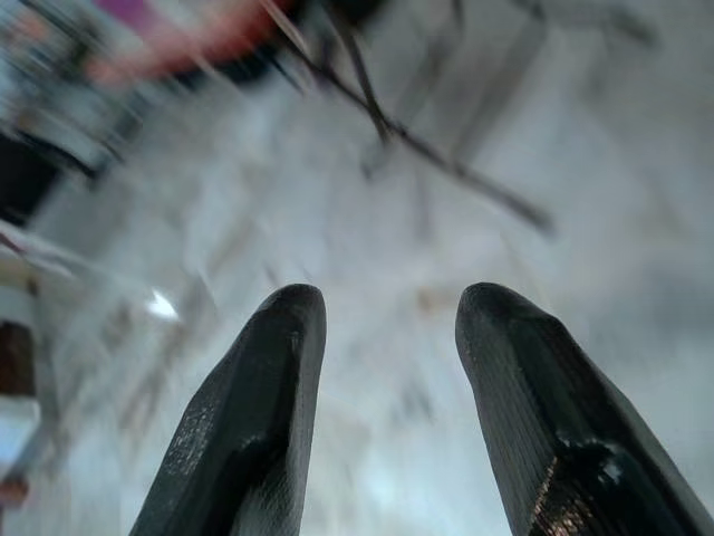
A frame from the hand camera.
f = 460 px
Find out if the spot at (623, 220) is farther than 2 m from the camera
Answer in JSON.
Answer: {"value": false}
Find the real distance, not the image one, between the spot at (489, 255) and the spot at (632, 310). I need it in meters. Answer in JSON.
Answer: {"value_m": 0.307}
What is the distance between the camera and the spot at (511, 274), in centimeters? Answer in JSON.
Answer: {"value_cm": 95.7}
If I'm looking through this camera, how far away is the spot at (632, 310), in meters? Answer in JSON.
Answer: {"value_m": 0.818}
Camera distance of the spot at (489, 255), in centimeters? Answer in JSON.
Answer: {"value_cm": 101.7}
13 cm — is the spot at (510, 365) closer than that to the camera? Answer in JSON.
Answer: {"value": true}
